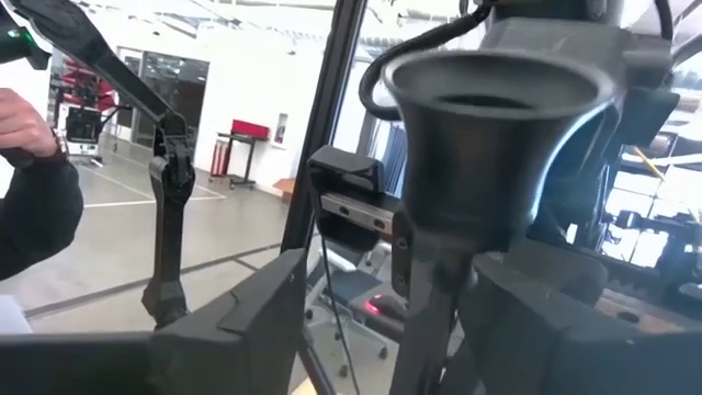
does the gripper need to shift right to line up with the stem at pixel (426, 313)
Answer: Yes.
how far up or down should you move the gripper, in its own frame, to line up on the stem at pixel (426, 313) in cm? Tell me briefly.
Answer: A correction of 2.1 cm down.
Depth of the stem at pixel (426, 313) from the viewer in cm? Tell me briefly.
Answer: Estimated at 11.8 cm.
